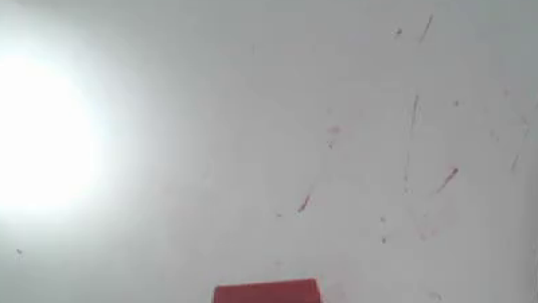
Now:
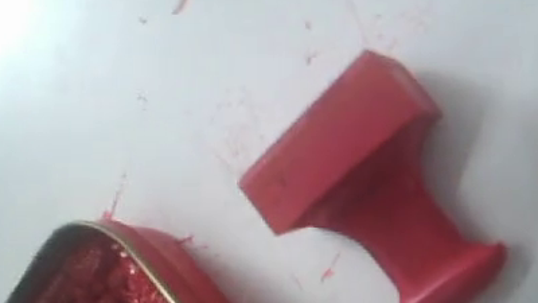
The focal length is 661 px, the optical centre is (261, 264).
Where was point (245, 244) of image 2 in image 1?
out of view
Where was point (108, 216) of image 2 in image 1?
out of view
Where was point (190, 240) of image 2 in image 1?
out of view
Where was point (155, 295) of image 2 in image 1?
out of view
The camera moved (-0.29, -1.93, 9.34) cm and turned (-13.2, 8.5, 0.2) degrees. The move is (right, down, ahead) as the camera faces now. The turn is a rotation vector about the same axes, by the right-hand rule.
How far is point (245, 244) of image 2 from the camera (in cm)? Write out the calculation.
Match in image 1: out of view, so can't triangulate
Depth by eye ≈ 17.7 cm
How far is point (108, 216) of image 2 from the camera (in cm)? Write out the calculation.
Match in image 1: out of view, so can't triangulate
Depth by eye ≈ 20.2 cm
